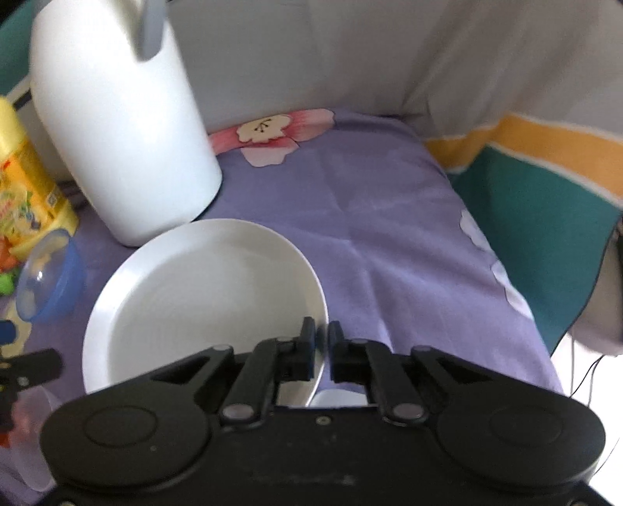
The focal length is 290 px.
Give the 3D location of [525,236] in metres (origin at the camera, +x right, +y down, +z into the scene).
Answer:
(0.215, -0.022, 0.251)

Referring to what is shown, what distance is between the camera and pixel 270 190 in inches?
10.60

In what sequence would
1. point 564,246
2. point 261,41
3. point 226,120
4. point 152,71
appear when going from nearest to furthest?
point 152,71 → point 564,246 → point 261,41 → point 226,120

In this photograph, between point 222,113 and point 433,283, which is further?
point 222,113

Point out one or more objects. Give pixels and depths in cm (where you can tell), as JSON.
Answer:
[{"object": "clear bowl", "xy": [31, 424]}, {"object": "large white plate", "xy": [202, 299], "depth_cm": 18.2}]

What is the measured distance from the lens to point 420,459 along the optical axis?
0.135 feet

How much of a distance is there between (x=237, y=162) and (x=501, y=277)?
0.952 feet

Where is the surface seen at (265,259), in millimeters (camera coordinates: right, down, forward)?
(-38, 1, 191)

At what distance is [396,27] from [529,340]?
1.073 ft

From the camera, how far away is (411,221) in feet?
0.745

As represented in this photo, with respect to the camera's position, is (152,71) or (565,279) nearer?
(152,71)

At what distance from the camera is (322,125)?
0.314 meters

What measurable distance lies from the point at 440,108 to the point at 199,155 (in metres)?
0.298

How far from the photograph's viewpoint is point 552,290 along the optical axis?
0.721 ft

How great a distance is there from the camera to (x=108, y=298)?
0.567 ft

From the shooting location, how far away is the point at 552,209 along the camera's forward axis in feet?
0.711

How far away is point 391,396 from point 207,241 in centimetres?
18.0

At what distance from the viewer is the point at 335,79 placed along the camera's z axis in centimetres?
29.0
